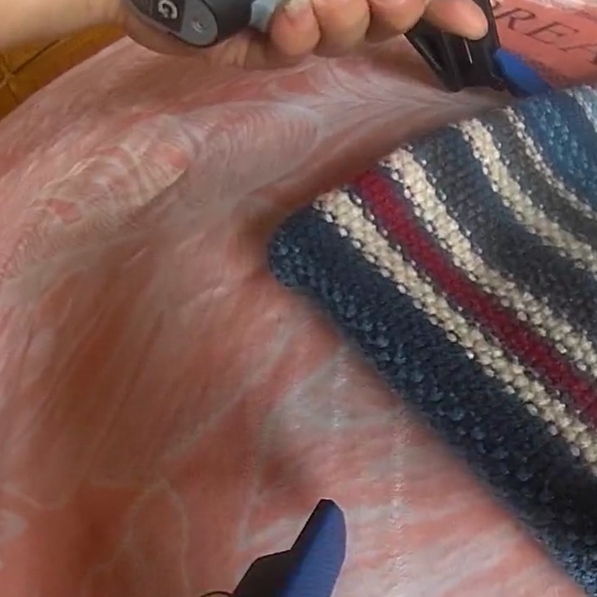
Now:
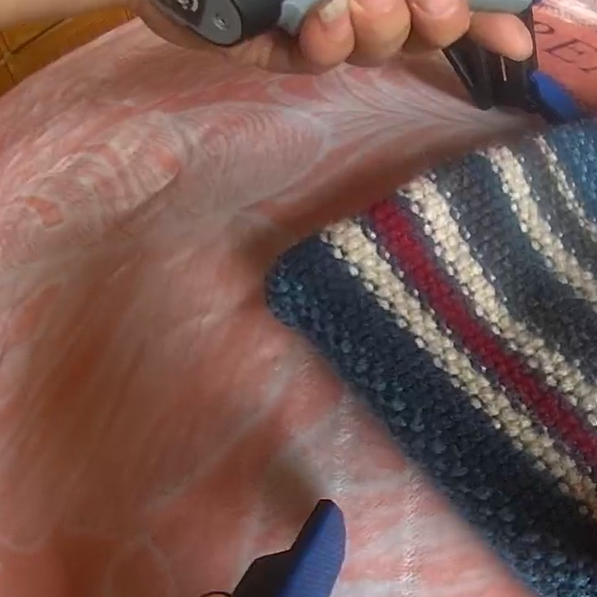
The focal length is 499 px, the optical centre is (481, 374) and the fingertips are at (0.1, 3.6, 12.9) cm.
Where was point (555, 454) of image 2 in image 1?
[524, 379]
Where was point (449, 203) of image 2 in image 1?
[425, 170]
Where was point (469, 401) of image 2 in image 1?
[445, 335]
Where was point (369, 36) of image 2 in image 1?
[332, 26]
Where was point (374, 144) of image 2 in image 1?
[364, 130]
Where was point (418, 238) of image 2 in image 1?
[399, 201]
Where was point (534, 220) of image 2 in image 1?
[504, 181]
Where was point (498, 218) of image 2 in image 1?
[470, 180]
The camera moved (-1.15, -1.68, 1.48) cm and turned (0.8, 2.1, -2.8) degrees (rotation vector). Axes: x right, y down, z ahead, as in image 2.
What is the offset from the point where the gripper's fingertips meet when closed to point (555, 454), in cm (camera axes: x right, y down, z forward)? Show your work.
In image 1: (524, 379)
Lens distortion: small
With the camera's turn undone = (524, 379) rotated by (-0.8, -2.1, 2.8) degrees = (505, 388)
Disparity in y = 388 - 454 = -66 px
Pixels from centre = 388 - 374 = 14 px
Depth = (focal length * move down - pixels from centre * move ahead) / disparity = (499 * (-1.68) - 14 * 1.48) / (-66) = (-838.32 - 20.72) / (-66) = -859.04 / (-66) = 13.0 cm
Right of the camera = (x - centre x) * depth / focal length = (555 - 481) * 13.0 / 499 = 1.9 cm
Down from the camera = (y - centre y) * depth / focal length = (454 - 374) * 13.0 / 499 = 2.1 cm
Offset = (right, down, depth) - fingertips = (1.9, 2.1, 13.0) - (0.1, 3.6, 12.9) = (1.8, -1.5, 0.1) cm
Between the fingers? maybe
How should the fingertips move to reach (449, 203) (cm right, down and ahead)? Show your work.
In image 1: (425, 170)
Lens distortion: too large to triangulate
Estimated depth ~ 15.8 cm
Right of the camera ~ -1.1 cm
Down from the camera ~ -5.7 cm
Offset = (right, down, depth) - fingertips = (-1.1, -5.7, 15.8) - (0.1, 3.6, 12.9) = (-1.2, -9.3, 2.9) cm
Between the fingers? no
